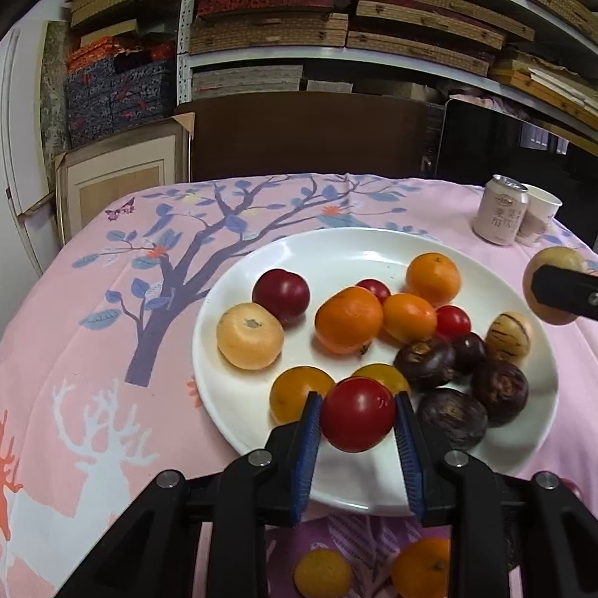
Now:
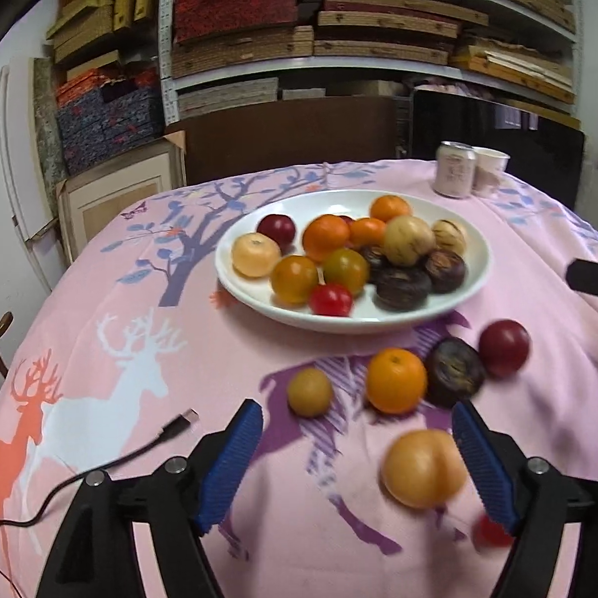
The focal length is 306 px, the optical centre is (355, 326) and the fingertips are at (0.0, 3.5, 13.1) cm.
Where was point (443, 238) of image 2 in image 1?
[507, 344]
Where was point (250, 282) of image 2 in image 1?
[241, 376]
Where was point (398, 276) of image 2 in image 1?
[448, 409]
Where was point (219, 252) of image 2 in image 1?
[200, 323]
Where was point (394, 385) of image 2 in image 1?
[430, 588]
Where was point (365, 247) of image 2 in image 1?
[403, 346]
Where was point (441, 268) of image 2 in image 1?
[502, 396]
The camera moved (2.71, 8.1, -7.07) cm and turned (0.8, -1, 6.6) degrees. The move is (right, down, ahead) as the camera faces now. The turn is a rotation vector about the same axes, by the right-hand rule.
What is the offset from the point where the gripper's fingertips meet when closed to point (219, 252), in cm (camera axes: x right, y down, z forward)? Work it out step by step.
In image 1: (200, 323)
Lens distortion: too large to triangulate
Estimated depth ~ 24.8 cm
Right of the camera ~ -12.2 cm
Down from the camera ~ -6.6 cm
From the fingertips = (right, down, depth) - fingertips = (-12.2, -6.6, 24.8) - (0.0, 3.5, 13.1) = (-12.2, -10.1, 11.7) cm
Between the fingers? no
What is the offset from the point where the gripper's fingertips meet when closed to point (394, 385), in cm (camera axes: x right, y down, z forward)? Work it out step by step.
In image 1: (430, 588)
Lens distortion: too large to triangulate
Estimated depth ~ 16.2 cm
Right of the camera = (x - centre x) * depth / focal length = (394 - 355) * 16.2 / 306 = 2.1 cm
Down from the camera = (y - centre y) * depth / focal length = (385 - 326) * 16.2 / 306 = 3.1 cm
From the fingertips = (right, down, depth) - fingertips = (2.1, 3.1, 16.2) - (0.0, 3.5, 13.1) = (2.1, -0.4, 3.1) cm
Between the fingers? no
